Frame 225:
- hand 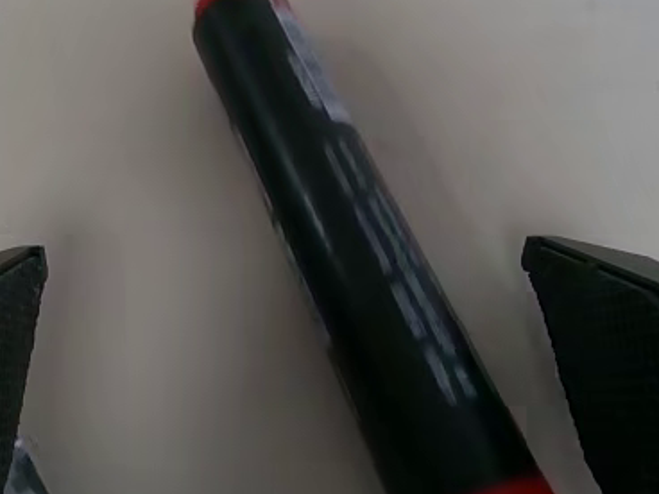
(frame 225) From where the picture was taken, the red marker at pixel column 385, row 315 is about 9.8 centimeters away.
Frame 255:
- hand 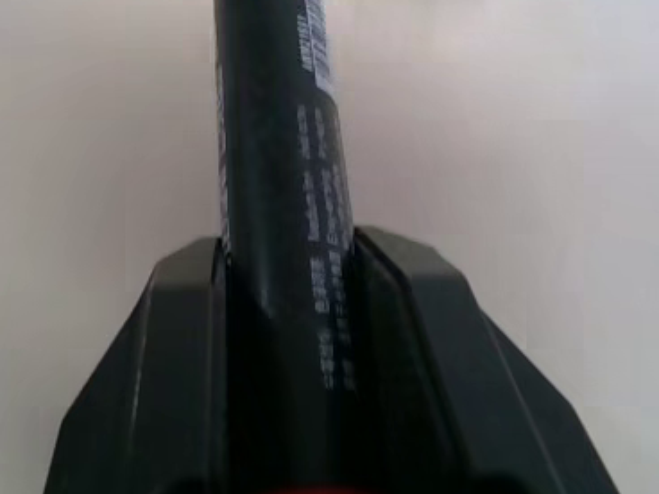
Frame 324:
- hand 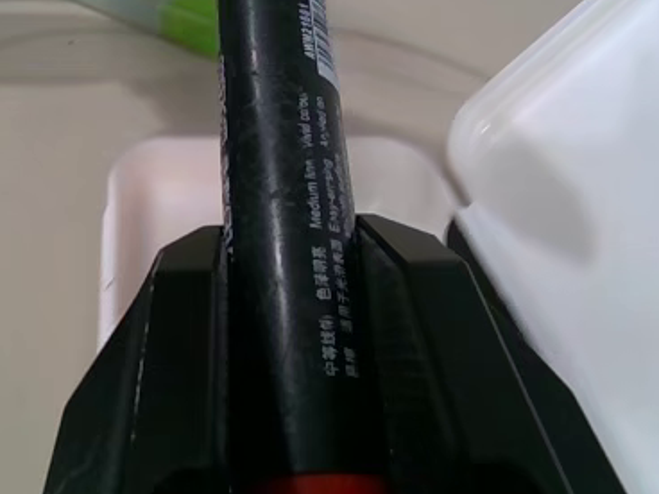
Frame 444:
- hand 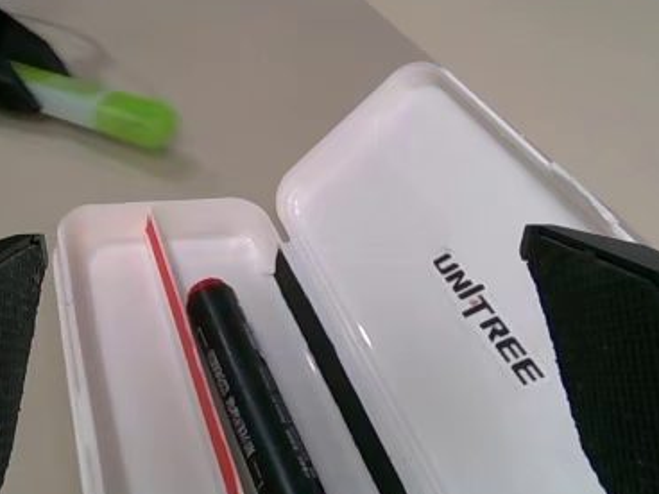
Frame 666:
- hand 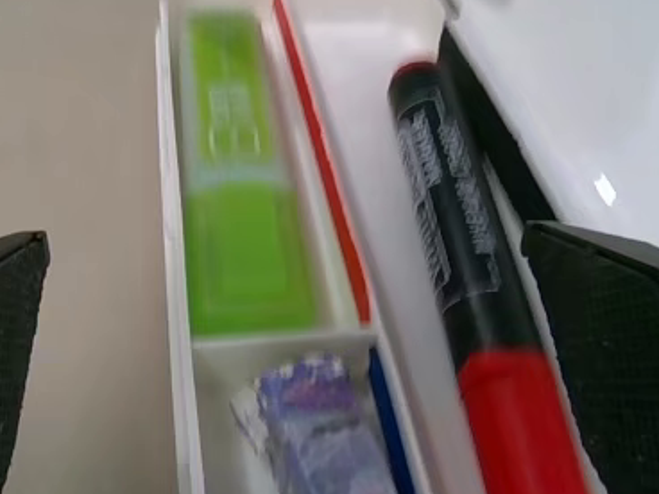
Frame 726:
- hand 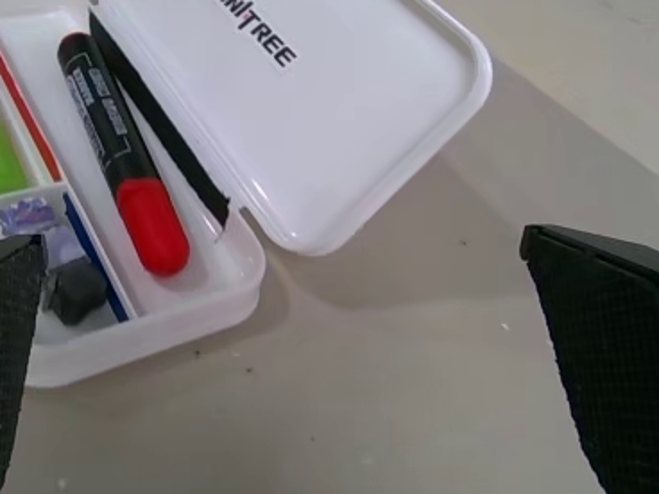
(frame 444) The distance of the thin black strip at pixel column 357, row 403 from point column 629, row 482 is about 17.2 centimeters.
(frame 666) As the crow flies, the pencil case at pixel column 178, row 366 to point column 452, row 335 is 6.0 centimeters.
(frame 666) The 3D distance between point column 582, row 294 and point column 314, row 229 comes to 10.2 centimeters.
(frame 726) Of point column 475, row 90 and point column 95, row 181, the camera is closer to point column 475, row 90.
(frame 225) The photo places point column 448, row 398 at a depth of 9.4 centimeters.
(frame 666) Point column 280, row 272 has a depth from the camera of 16.8 centimeters.
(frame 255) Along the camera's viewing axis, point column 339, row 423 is 7.3 centimeters out.
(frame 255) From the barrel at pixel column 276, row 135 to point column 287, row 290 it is 2.3 centimeters.
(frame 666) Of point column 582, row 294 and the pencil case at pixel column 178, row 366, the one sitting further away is the pencil case at pixel column 178, row 366.
